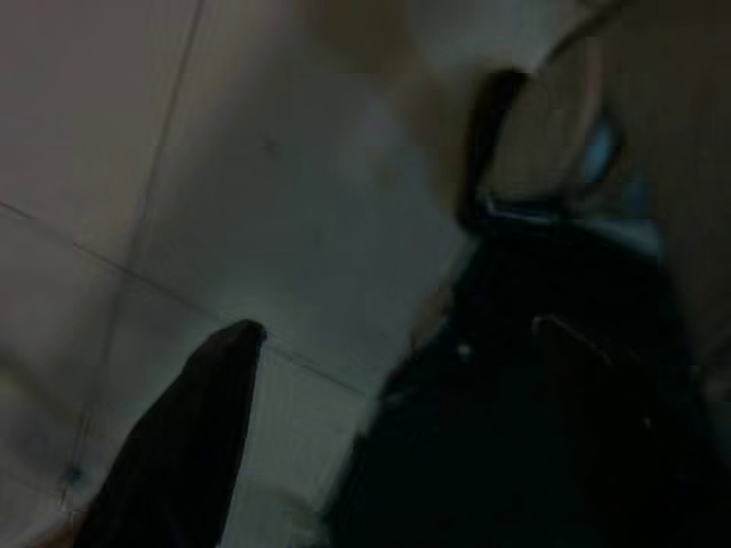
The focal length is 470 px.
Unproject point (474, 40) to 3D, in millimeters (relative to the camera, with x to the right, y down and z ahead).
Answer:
(115, -261, 513)

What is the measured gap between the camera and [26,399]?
86.2 cm

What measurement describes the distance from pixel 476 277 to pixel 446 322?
7.9 centimetres

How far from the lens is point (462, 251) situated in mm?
607

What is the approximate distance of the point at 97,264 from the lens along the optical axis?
2.401 ft

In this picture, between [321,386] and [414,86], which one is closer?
[414,86]

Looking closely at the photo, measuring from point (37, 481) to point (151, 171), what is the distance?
2.369 ft

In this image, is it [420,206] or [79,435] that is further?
[79,435]

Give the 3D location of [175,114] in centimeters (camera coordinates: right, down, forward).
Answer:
(-25.3, -20.8, 59.8)

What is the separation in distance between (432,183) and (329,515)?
0.623 meters

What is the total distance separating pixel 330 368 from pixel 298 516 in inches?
13.65

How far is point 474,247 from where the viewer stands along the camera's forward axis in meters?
0.603

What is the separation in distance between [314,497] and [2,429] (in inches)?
24.21

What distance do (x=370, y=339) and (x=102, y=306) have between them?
45.6cm

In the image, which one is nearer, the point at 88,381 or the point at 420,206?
the point at 420,206

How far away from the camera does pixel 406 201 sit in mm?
594

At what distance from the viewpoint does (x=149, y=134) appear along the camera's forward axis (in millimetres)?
613

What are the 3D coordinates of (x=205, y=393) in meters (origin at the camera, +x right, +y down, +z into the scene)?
(-0.028, 0.019, 0.077)

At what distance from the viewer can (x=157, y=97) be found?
59.2cm

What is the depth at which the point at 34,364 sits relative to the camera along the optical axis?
0.836 meters

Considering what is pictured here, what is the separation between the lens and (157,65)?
574mm
